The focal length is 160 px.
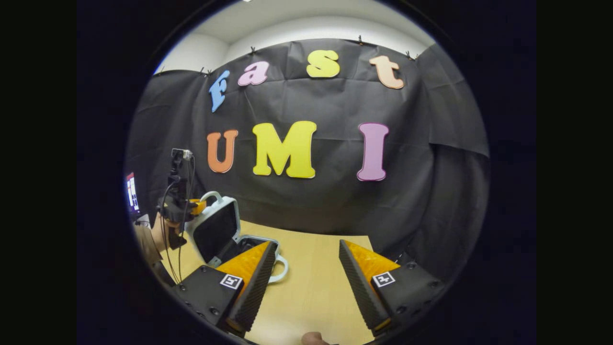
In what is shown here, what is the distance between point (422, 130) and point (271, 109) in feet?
2.851

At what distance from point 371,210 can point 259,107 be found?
3.012 feet

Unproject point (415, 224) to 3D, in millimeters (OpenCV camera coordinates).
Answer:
(727, 278, 799)

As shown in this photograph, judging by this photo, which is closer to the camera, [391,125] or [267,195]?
[391,125]

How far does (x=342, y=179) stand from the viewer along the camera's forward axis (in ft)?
2.508

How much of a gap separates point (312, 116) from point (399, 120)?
461 mm

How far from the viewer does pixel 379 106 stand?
0.637m

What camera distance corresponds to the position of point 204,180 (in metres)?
1.043

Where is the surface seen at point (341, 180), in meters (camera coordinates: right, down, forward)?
(0.191, -0.035, 0.769)

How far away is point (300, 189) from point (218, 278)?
0.768m

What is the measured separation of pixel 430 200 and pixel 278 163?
98.1 centimetres

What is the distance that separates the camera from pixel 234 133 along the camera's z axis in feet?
2.833

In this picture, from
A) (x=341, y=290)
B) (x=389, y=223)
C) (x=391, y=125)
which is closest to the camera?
(x=341, y=290)

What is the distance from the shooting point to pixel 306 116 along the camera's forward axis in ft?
2.375

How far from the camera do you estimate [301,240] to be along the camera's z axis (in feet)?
2.819

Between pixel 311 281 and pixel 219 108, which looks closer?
pixel 311 281

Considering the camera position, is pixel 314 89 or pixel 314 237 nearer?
pixel 314 89

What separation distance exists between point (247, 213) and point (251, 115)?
707mm

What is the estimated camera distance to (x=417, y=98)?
594 mm

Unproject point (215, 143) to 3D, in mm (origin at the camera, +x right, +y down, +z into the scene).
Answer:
(-596, -339, 913)

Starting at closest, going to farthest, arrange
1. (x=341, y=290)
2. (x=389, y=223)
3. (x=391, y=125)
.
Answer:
(x=341, y=290), (x=391, y=125), (x=389, y=223)

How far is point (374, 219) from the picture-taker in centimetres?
81.8

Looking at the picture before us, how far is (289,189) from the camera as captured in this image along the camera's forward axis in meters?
0.851
